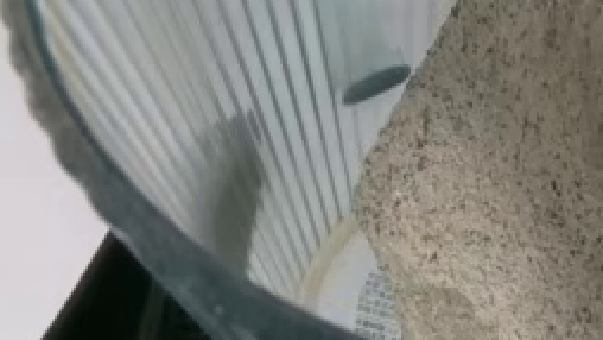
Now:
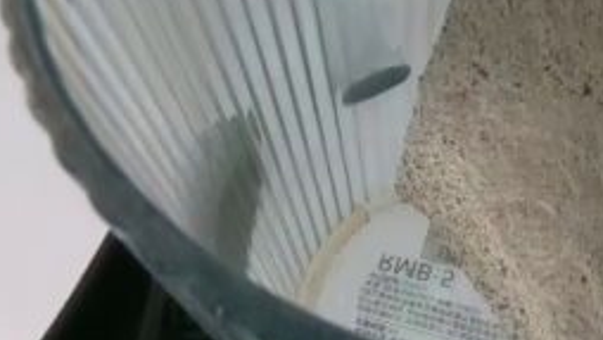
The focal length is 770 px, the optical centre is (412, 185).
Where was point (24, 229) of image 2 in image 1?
out of view
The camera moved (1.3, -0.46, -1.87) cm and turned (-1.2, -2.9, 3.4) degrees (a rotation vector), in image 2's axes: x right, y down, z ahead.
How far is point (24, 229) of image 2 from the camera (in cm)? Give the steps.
Match in image 1: out of view, so can't triangulate
Estimated depth: about 38.6 cm
